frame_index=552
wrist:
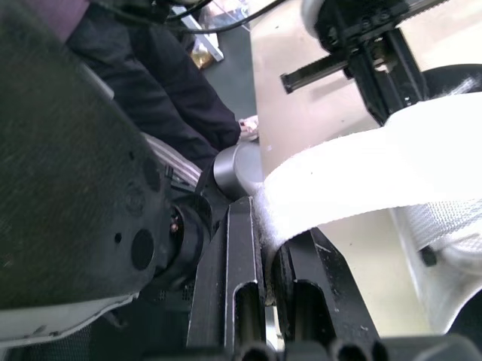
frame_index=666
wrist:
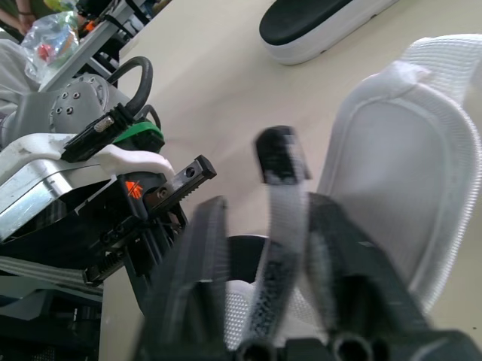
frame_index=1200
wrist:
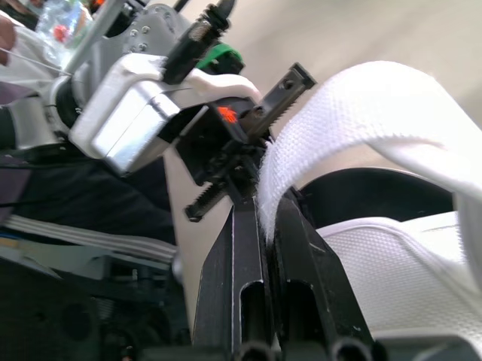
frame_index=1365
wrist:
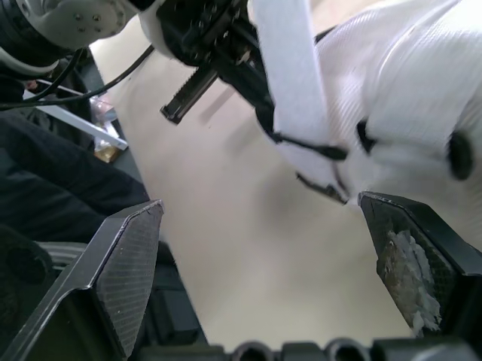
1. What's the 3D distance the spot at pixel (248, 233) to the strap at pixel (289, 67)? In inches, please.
4.6 inches
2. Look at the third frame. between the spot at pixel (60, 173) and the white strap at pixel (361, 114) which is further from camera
The spot at pixel (60, 173)
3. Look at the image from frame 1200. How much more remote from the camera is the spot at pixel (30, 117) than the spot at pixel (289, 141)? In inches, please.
7.6 inches
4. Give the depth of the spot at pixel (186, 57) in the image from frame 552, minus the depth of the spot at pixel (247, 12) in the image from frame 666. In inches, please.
17.9 inches
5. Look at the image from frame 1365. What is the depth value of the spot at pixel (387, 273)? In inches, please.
3.3 inches
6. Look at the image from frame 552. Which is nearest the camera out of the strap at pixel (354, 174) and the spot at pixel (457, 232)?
The strap at pixel (354, 174)
